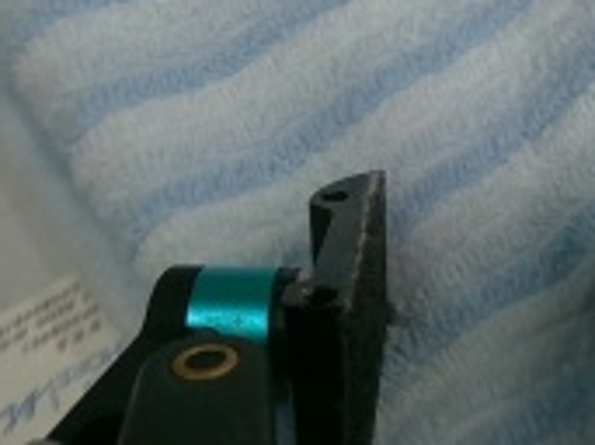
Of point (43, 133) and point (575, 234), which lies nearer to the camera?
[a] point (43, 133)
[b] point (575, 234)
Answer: [b]
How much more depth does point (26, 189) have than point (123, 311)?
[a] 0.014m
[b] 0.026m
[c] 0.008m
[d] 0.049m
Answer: [b]
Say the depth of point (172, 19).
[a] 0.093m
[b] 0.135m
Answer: [b]
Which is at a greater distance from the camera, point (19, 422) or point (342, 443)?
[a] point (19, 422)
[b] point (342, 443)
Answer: [a]
